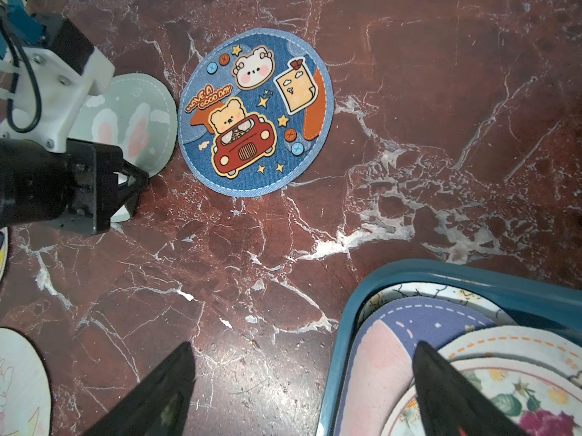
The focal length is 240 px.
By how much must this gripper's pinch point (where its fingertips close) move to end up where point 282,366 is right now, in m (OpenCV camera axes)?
(-0.012, 0.083, 0.141)

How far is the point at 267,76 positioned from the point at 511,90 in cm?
23.8

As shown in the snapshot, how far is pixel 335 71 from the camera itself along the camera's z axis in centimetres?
25.7

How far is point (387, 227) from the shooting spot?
22.8cm

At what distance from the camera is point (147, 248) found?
287 millimetres

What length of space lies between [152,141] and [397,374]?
13.24 inches

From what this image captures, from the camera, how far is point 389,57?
0.245 metres

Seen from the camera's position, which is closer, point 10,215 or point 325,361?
point 10,215

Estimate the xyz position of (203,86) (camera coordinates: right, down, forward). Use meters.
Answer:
(-0.102, -0.145, 0.291)

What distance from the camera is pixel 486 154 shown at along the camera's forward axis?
0.702 feet

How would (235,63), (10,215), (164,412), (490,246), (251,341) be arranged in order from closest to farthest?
(164,412), (10,215), (490,246), (251,341), (235,63)

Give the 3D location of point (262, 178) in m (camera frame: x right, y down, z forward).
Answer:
(-0.029, -0.039, 0.260)

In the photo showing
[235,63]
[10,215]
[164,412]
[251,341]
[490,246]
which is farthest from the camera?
[235,63]

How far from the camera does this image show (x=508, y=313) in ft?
0.633

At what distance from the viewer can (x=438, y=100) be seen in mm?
229

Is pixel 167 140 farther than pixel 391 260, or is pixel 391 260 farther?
pixel 167 140

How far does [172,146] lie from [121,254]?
131mm

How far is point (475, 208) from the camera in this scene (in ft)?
0.694

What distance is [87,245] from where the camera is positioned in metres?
0.307

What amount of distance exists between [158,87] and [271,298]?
0.891 feet

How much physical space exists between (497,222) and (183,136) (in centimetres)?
32.9

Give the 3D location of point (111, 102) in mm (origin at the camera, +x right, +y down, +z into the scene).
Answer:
(-228, -138, 322)

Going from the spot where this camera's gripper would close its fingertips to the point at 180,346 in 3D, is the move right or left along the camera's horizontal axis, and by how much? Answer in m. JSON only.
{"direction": "left", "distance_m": 0.045}

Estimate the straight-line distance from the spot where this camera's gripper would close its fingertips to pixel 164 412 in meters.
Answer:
0.048

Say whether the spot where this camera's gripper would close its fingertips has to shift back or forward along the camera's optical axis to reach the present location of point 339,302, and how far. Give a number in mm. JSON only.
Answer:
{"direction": "forward", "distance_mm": 135}

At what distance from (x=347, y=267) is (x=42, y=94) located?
0.281 m
